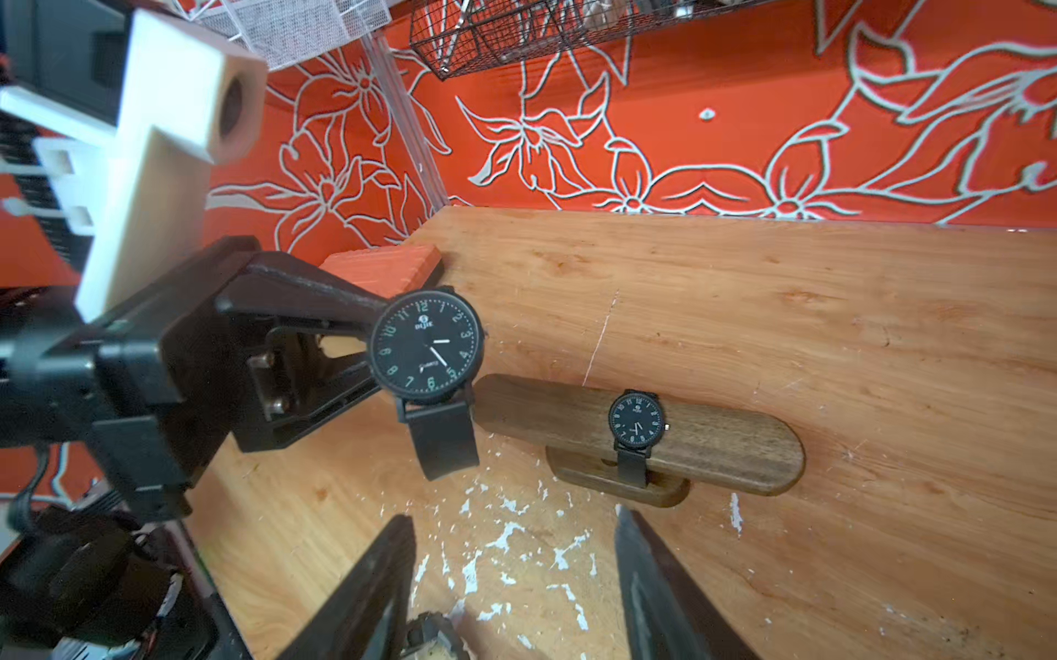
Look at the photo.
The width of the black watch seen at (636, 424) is 28 mm.
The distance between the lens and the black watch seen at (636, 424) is 231 mm.
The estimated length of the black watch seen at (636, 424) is 54 mm.
